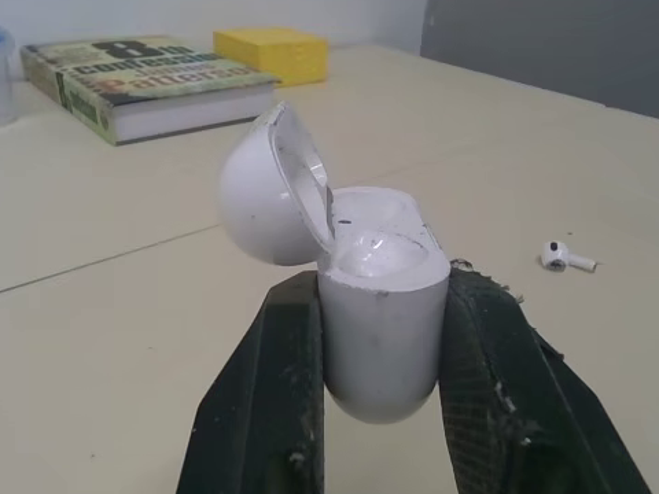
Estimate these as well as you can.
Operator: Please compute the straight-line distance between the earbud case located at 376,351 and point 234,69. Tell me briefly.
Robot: Best guess: 49.5 cm.
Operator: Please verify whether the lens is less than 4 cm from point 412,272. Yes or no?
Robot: No
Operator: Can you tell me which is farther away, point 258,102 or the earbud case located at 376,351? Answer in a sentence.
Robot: Point 258,102 is farther.
